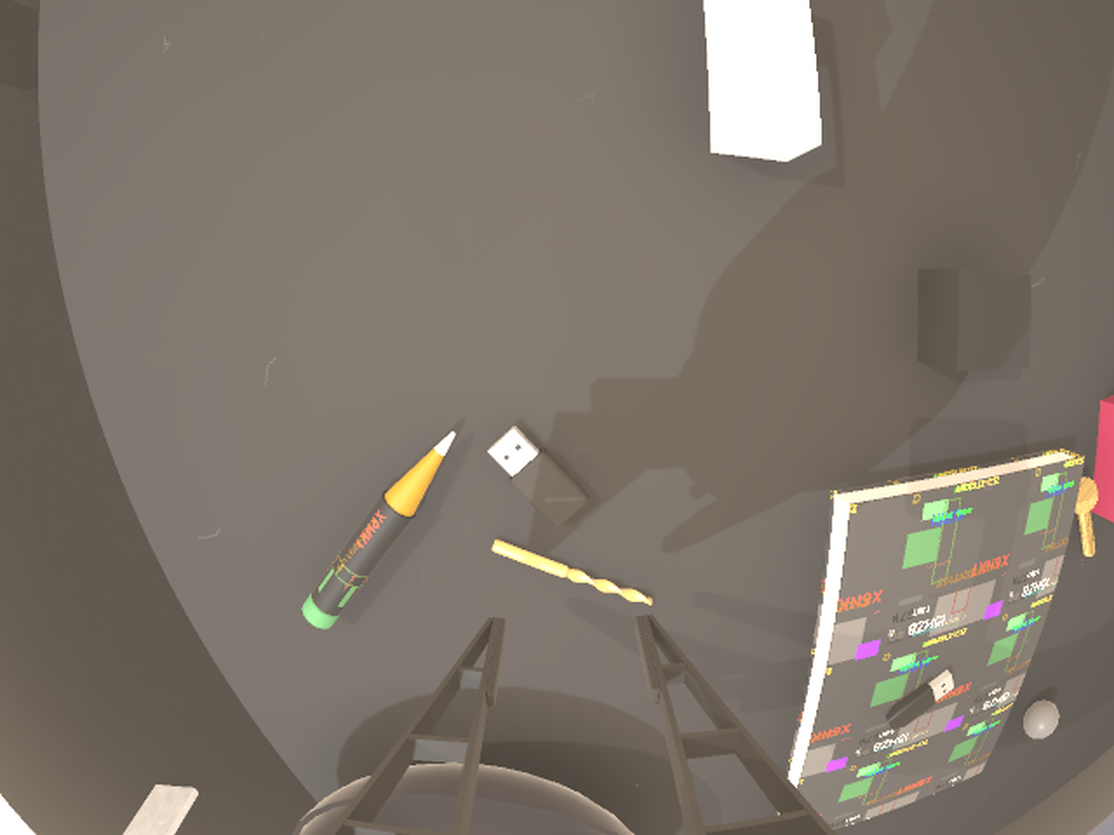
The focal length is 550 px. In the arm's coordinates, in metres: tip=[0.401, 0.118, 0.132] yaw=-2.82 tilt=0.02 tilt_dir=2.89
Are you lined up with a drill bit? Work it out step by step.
Drill bit: pixel (564, 571)
Spot straight below the gripper: (567, 574)
Gap right in the picture ≈ -0.002 m
Gap up in the picture ≈ 0.004 m
Picture right, in the arm's axes = (cos(yaw), sin(yaw)) = (cos(-2.82), sin(-2.82)) = (-0.949, -0.316)
Picture up, in the arm's axes = (-sin(yaw), cos(yaw)) = (0.316, -0.949)
Move = gap right × picture right + gap up × picture up = -0.002 × (-0.949, -0.316) + 0.004 × (0.316, -0.949) = (0.003, -0.003) m
Goal = tip + move = (0.401, 0.118) + (0.003, -0.003) = (0.404, 0.115) m
Distance to move = √(0.003² + (-0.003)²) = 0.004 m
Lined up (within 0.02 m)? 0.004 < 0.02, so yes
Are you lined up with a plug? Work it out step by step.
Plug: pixel (538, 477)
Spot straight below the gripper: (567, 574)
Gap right in the picture ≈ -0.009 m
Gap up in the picture ≈ 0.041 m
Picture right, in the arm's axes = (cos(yaw), sin(yaw)) = (cos(-2.82), sin(-2.82)) = (-0.949, -0.316)
Picture up, in the arm's axes = (-sin(yaw), cos(yaw)) = (0.316, -0.949)
Move = gap right × picture right + gap up × picture up = -0.009 × (-0.949, -0.316) + 0.041 × (0.316, -0.949) = (0.021, -0.036) m
Goal = tip + move = (0.401, 0.118) + (0.021, -0.036) = (0.422, 0.082) m
Distance to move = √(0.021² + (-0.036)²) = 0.042 m
Lined up (within 0.02 m)? 0.042 ≥ 0.02, so no
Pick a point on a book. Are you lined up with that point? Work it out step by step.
Book: pixel (923, 618)
Spot straight below the gripper: (567, 574)
Gap right in the picture ≈ 0.153 m
Gap up in the picture ≈ -0.029 m
Picture right, in the arm's axes = (cos(yaw), sin(yaw)) = (cos(-2.82), sin(-2.82)) = (-0.949, -0.316)
Picture up, in the arm's axes = (-sin(yaw), cos(yaw)) = (0.316, -0.949)
Move = gap right × picture right + gap up × picture up = 0.153 × (-0.949, -0.316) + (-0.029) × (0.316, -0.949) = (-0.154, -0.021) m
Goal = tip + move = (0.401, 0.118) + (-0.154, -0.021) = (0.247, 0.097) m
Distance to move = √((-0.154)² + (-0.021)²) = 0.155 m
Lined up (within 0.02 m)? 0.155 ≥ 0.02, so no
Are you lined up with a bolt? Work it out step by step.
Bolt: pixel (1081, 507)
Spot straight below the gripper: (567, 574)
Gap right in the picture ≈ 0.255 m
Gap up in the picture ≈ 0.013 m
Picture right, in the arm's axes = (cos(yaw), sin(yaw)) = (cos(-2.82), sin(-2.82)) = (-0.949, -0.316)
Picture up, in the arm's axes = (-sin(yaw), cos(yaw)) = (0.316, -0.949)
Move = gap right × picture right + gap up × picture up = 0.255 × (-0.949, -0.316) + 0.013 × (0.316, -0.949) = (-0.238, -0.093) m
Goal = tip + move = (0.401, 0.118) + (-0.238, -0.093) = (0.163, 0.025) m
Distance to move = √((-0.238)² + (-0.093)²) = 0.256 m
Lined up (within 0.02 m)? 0.256 ≥ 0.02, so no
